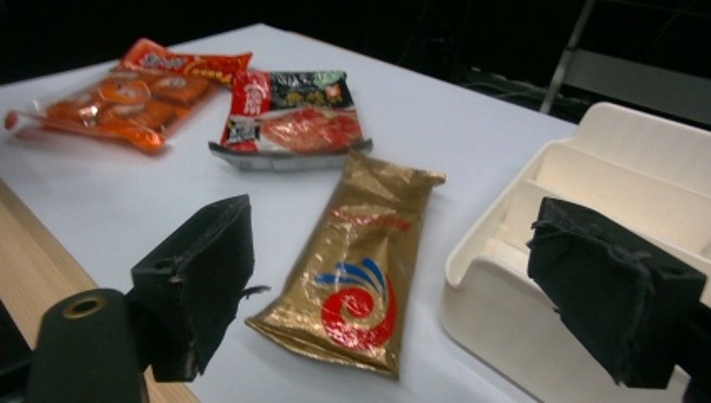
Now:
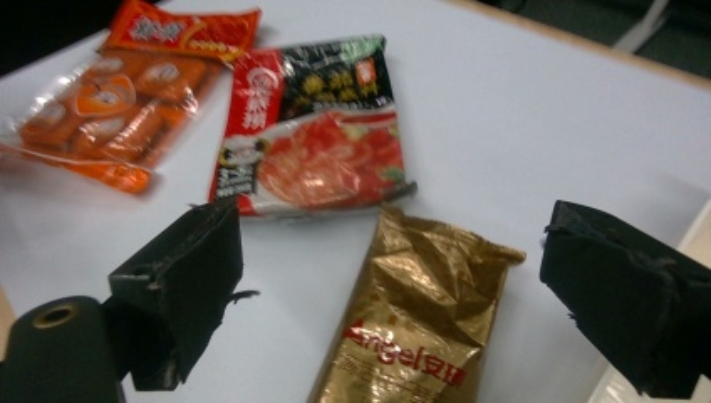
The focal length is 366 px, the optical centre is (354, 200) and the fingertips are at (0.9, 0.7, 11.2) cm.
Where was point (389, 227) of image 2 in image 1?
[355, 166]
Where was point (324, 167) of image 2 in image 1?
[309, 128]
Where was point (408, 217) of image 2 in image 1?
[368, 159]
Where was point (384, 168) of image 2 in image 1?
[350, 134]
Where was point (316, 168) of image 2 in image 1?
[302, 129]
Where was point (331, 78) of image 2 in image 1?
[307, 94]
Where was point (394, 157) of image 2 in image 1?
[356, 130]
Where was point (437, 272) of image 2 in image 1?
[387, 187]
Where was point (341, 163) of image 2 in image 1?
[320, 127]
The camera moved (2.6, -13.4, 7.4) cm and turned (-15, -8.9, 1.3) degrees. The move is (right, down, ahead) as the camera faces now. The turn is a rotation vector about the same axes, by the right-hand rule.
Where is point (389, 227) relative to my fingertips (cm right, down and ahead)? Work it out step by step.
Match in image 1: (355, 166)
Lens distortion: small
Corrected for the turn = (355, 166) rotated by (15, 8.9, -1.3) degrees = (413, 63)
Disparity in y = 63 - 227 = -164 px
Pixels from centre = 63 - 200 = -137 px
Depth = (focal length * move down - pixels from centre * move ahead) / disparity = (366 * (-13.4) - (-137) * 7.4) / (-164) = (-4904.4 - (-1013.8)) / (-164) = -3890.6 / (-164) = 23.7 cm
Right of the camera = (x - centre x) * depth / focal length = (389 - 354) * 23.7 / 366 = 2.3 cm
Down from the camera = (y - centre y) * depth / focal length = (227 - 200) * 23.7 / 366 = 1.7 cm
Offset = (right, down, depth) - fingertips = (2.3, 1.7, 23.7) - (0.9, 0.7, 11.2) = (1.4, 1.0, 12.5) cm
Would closing now pinch that exact spot? no
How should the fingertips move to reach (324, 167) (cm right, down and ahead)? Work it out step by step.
Match in image 1: (309, 128)
Lens distortion: small
Corrected for the turn = (309, 128) rotated by (15, 8.9, -1.3) degrees = (362, 22)
Disparity in y = 22 - 167 = -145 px
Pixels from centre = 22 - 200 = -178 px
Depth = (focal length * move down - pixels from centre * move ahead) / disparity = (366 * (-13.4) - (-178) * 7.4) / (-145) = (-4904.4 - (-1317.2)) / (-145) = -3587.2 / (-145) = 24.7 cm
Right of the camera = (x - centre x) * depth / focal length = (324 - 354) * 24.7 / 366 = -2.0 cm
Down from the camera = (y - centre y) * depth / focal length = (167 - 200) * 24.7 / 366 = -2.2 cm
Offset = (right, down, depth) - fingertips = (-2.0, -2.2, 24.7) - (0.9, 0.7, 11.2) = (-2.9, -2.9, 13.5) cm
Would closing now pinch that exact spot? no
